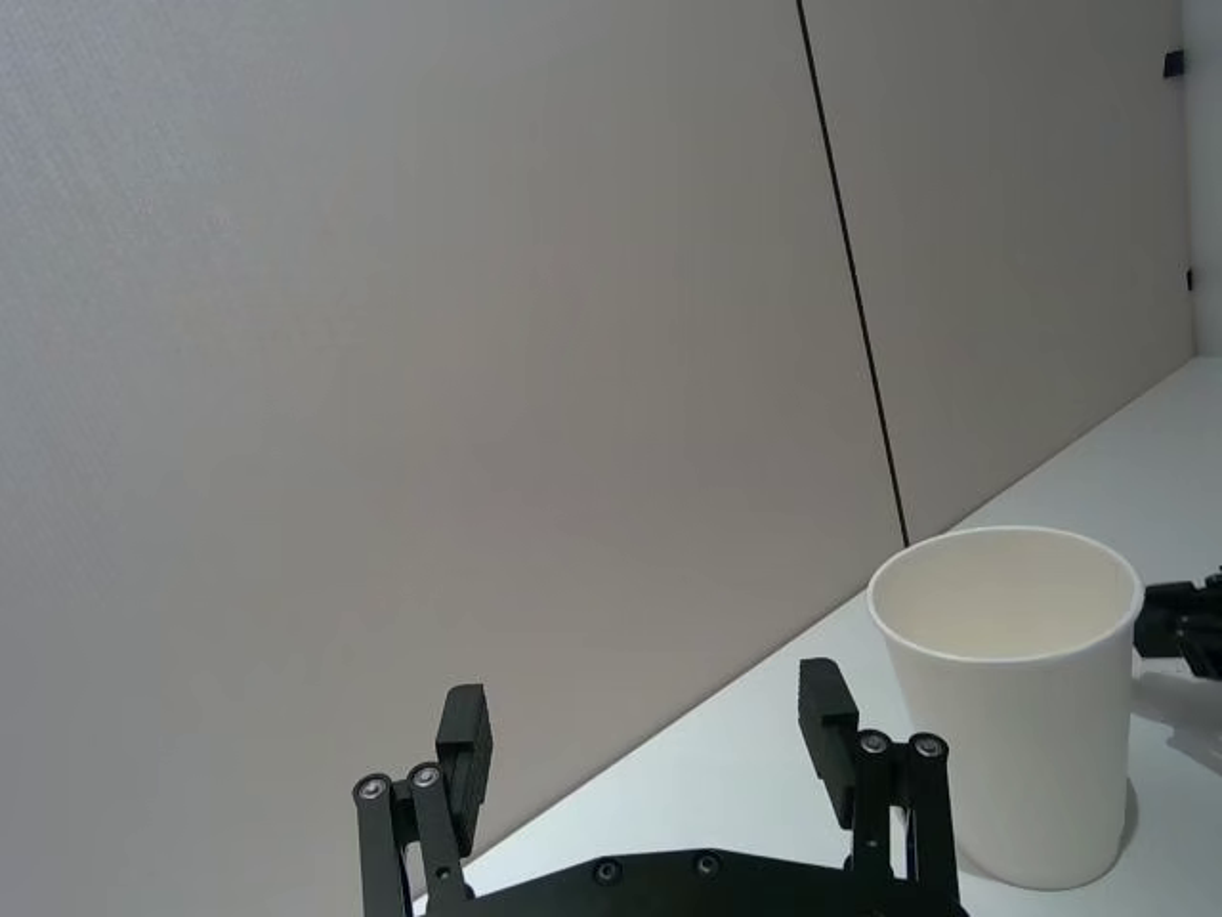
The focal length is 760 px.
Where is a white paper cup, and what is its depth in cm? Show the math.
Pixel: (1007, 621)
Edge pixels: (983, 866), (1010, 527)
Apparent size = √((1010 − 983)² + (866 − 527)²) = 340 px
Actual size ≈ 12.8 cm
Depth = focal length × actual size / apparent size = 760 × 12.8 / 340 = 28.6 cm
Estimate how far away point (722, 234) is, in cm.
40.4
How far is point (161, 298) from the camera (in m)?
0.277
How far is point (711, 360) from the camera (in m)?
0.411
